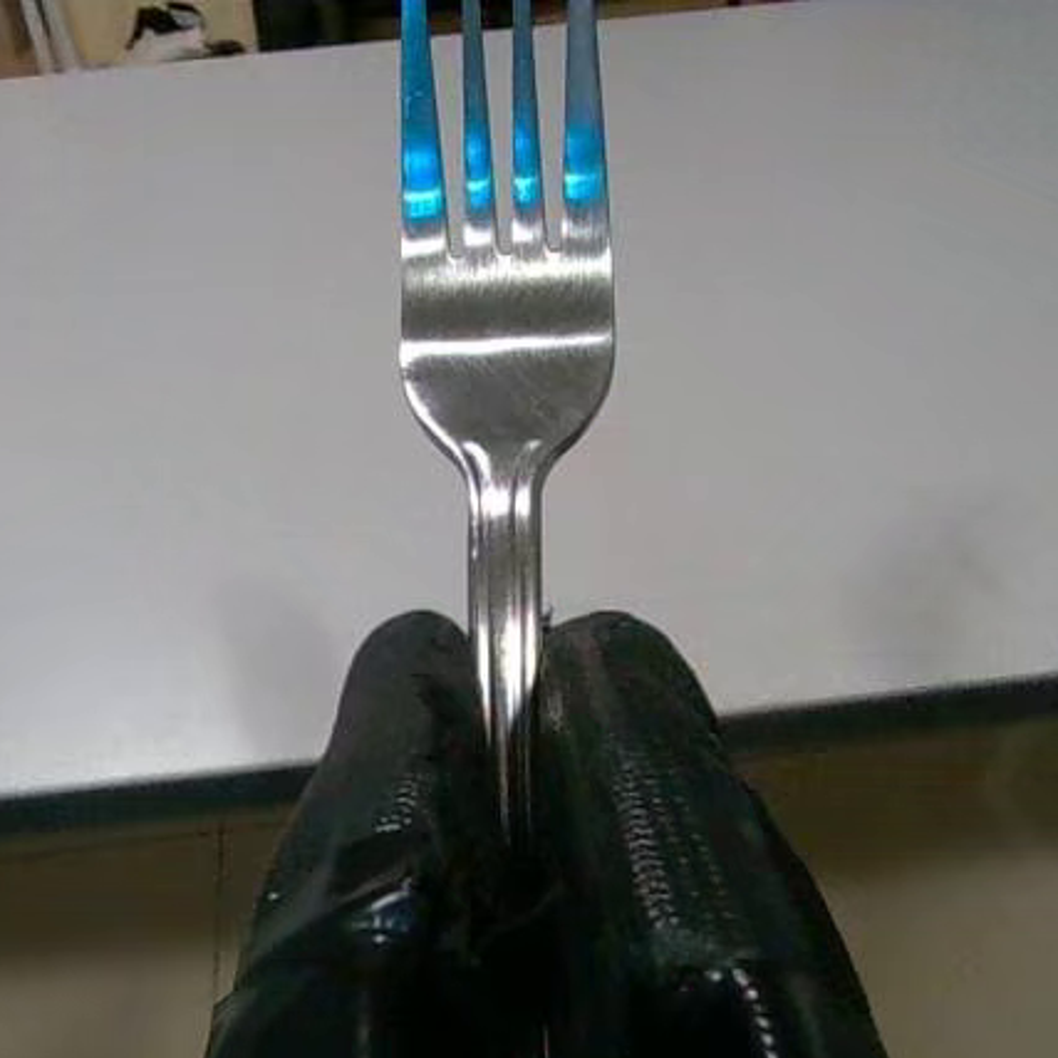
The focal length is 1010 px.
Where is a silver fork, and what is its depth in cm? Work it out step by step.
Pixel: (509, 375)
Edges: (415, 415), (595, 415)
Apparent span = 595 - 415 = 180 px
Real span ≈ 2.0 cm
Depth = focal length · real span / apparent span = 1010 · 2.0 / 180 = 11.2 cm
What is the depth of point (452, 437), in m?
0.111
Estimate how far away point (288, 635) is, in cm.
24.3
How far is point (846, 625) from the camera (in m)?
0.230
